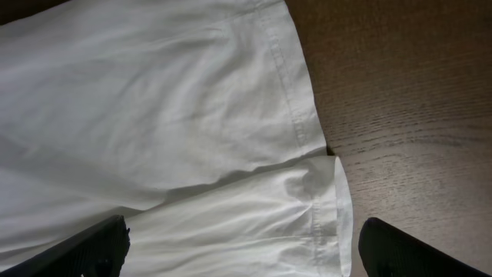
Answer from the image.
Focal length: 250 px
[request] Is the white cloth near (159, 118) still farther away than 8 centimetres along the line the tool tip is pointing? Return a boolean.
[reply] True
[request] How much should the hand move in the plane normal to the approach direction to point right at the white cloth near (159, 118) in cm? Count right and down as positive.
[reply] -6.9, -0.2
